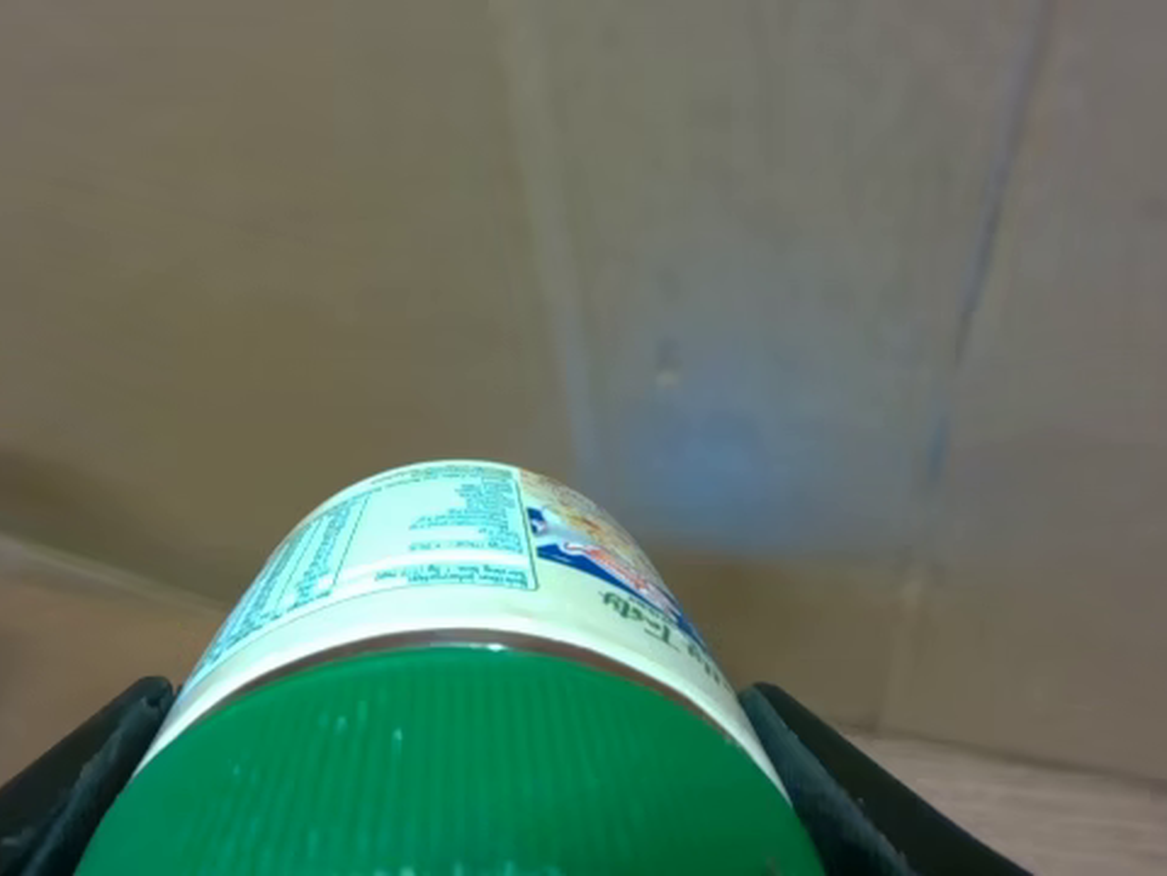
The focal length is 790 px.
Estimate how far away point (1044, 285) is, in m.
0.233
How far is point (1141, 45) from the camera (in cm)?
19.0
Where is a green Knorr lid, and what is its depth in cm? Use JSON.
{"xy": [416, 762], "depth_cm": 6.2}
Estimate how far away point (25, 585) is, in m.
0.621
